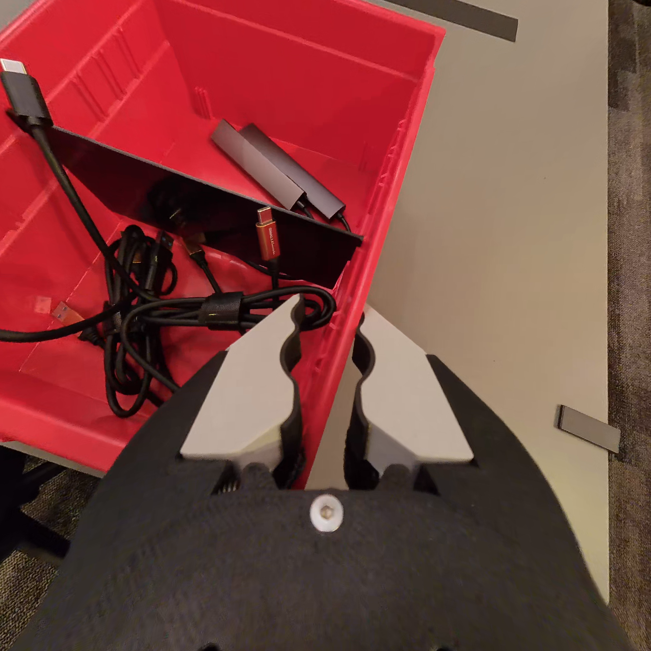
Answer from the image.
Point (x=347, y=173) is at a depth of 26 centimetres.
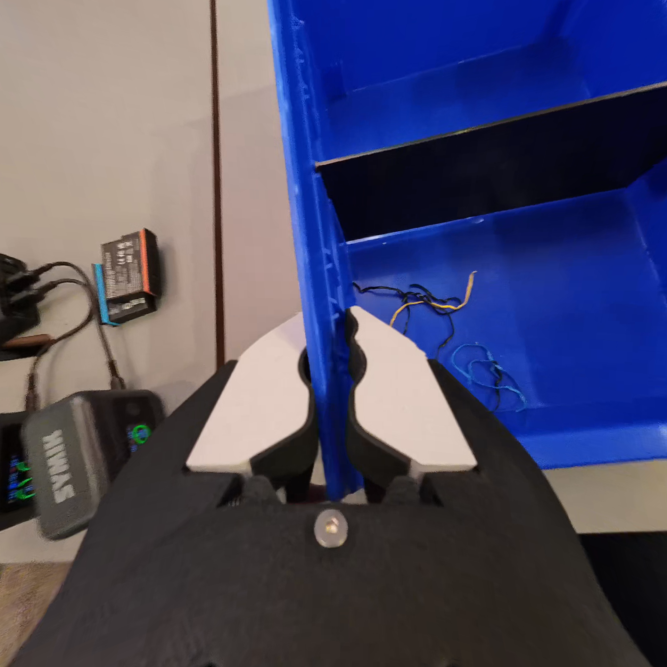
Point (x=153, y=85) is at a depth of 28 centimetres.
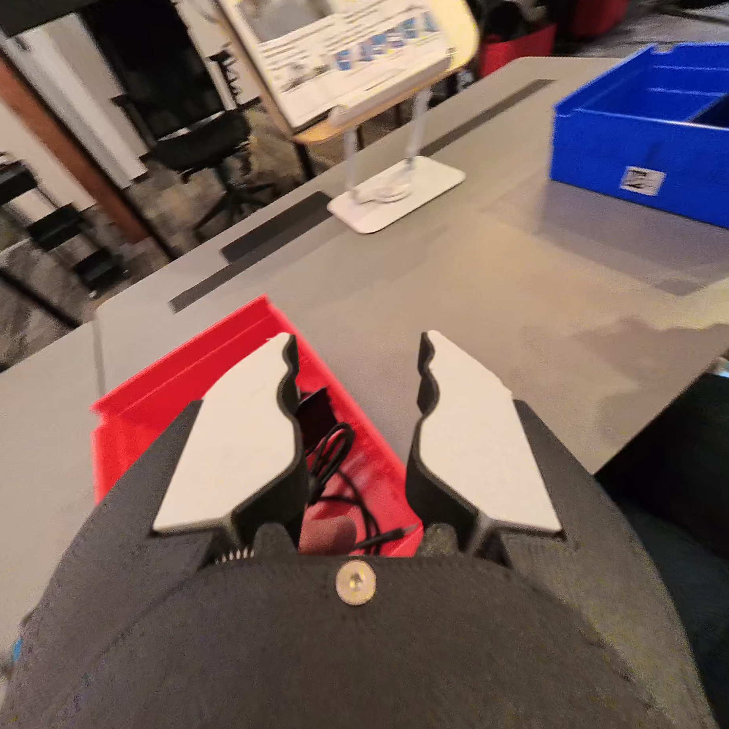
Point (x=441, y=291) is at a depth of 44 centimetres.
